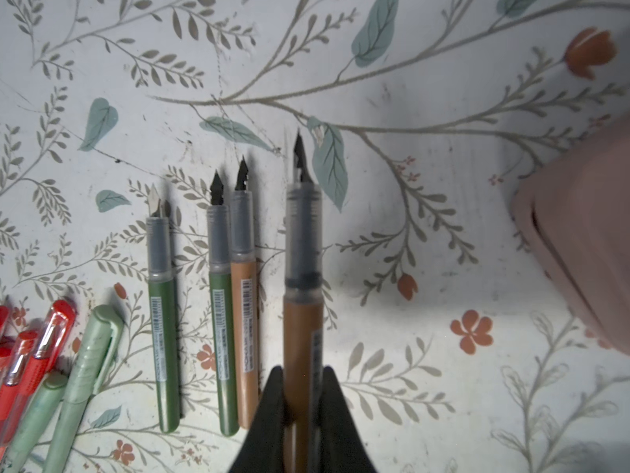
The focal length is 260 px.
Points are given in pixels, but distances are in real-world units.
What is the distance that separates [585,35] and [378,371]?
144 mm

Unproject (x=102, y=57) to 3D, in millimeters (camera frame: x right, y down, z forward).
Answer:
(-112, -88, 134)

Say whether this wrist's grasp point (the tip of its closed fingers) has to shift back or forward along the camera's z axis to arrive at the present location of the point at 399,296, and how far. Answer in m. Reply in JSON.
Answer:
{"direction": "forward", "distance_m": 0.023}

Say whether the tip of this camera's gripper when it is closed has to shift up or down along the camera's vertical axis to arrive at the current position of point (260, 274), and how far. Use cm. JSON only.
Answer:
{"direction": "up", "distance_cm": 3.2}

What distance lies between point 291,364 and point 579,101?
0.430 ft

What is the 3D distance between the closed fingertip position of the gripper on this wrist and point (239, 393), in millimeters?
53

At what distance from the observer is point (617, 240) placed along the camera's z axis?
0.250ft

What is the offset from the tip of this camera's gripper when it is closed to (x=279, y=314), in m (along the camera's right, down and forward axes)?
(-0.015, -0.013, 0.035)

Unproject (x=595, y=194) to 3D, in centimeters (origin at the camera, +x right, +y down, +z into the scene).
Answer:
(7.8, -1.1, 7.6)

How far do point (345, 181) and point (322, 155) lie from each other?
0.015 metres

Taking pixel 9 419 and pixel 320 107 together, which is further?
pixel 9 419

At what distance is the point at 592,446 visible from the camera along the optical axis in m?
0.111

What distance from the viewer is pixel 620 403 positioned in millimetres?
107

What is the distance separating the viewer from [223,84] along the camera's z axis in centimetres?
12.3

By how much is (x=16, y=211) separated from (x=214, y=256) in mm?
144

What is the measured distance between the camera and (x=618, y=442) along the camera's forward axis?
10.9 cm

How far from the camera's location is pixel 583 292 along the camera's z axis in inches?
3.48

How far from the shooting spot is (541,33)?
0.098 meters

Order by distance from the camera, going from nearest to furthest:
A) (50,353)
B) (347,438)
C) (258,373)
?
1. (347,438)
2. (258,373)
3. (50,353)

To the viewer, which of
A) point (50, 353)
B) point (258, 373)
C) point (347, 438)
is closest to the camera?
point (347, 438)

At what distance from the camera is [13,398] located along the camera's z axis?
6.47 inches

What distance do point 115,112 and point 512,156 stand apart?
0.188 metres

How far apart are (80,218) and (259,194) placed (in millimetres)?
112

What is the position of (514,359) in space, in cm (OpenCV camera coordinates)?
(8.2, 4.7, 11.2)

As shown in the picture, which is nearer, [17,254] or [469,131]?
[469,131]

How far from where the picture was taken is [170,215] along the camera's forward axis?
0.137 metres
